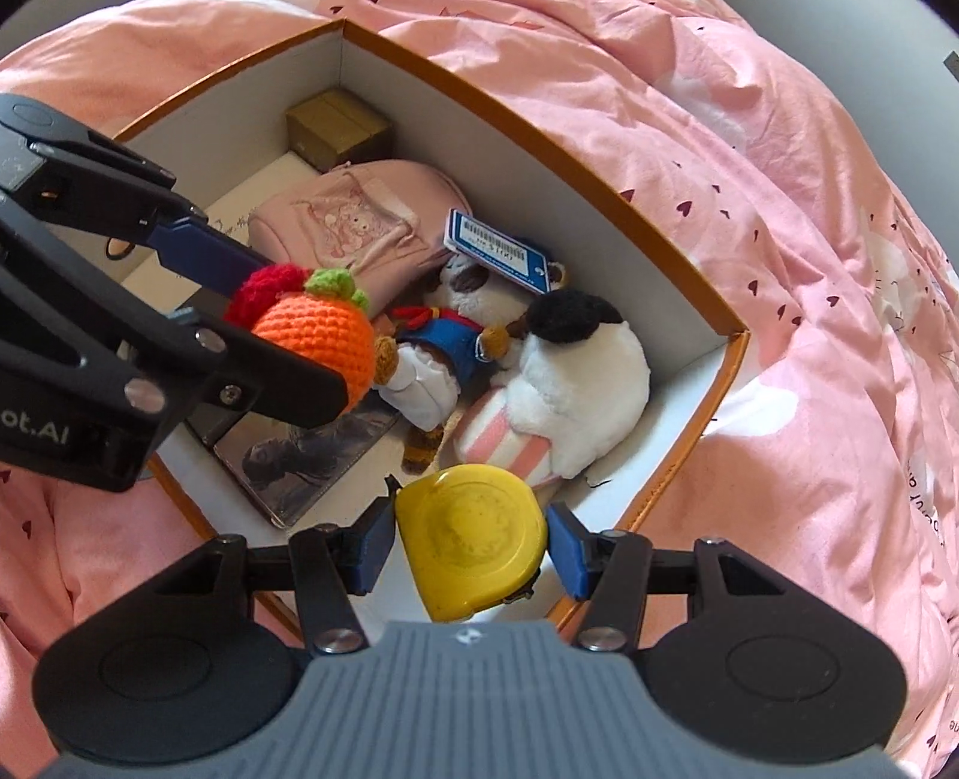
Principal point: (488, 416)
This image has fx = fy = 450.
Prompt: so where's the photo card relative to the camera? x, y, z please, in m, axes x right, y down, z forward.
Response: (-0.081, 0.026, 0.219)

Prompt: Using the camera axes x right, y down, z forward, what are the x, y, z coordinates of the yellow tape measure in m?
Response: (0.000, 0.042, 0.132)

